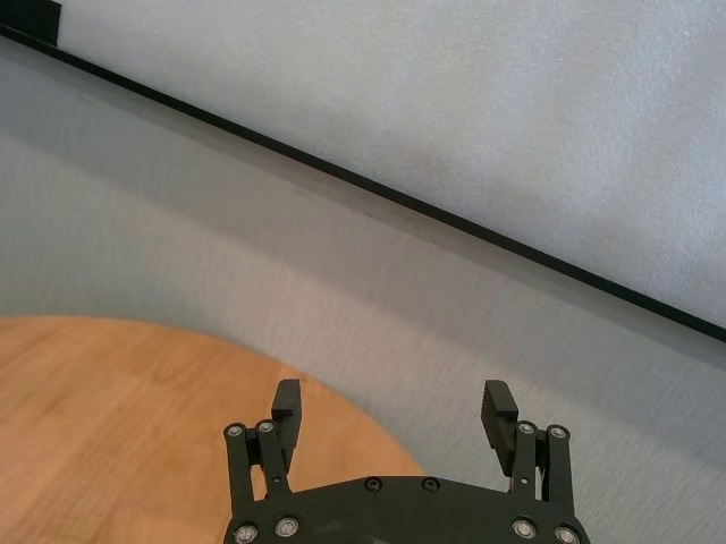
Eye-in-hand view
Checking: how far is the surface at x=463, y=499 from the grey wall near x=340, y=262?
Approximately 40.0 centimeters.
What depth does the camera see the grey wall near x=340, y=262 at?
Approximately 49.8 centimeters.
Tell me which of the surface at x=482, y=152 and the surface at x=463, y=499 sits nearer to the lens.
The surface at x=463, y=499.
